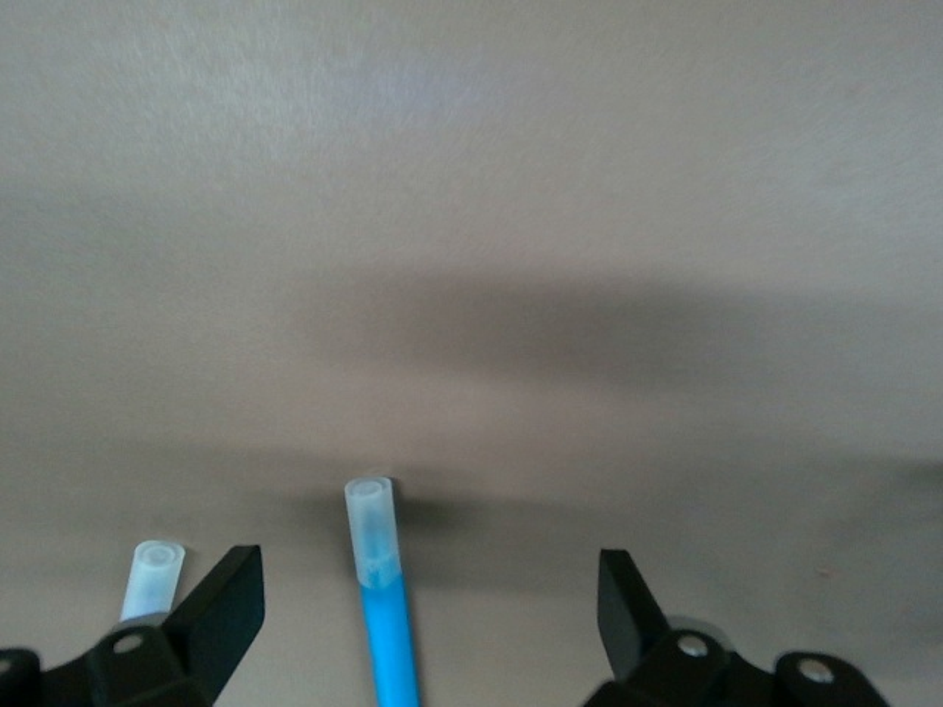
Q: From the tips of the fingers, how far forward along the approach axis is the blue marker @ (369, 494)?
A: 3 centimetres
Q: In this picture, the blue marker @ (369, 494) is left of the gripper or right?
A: Left
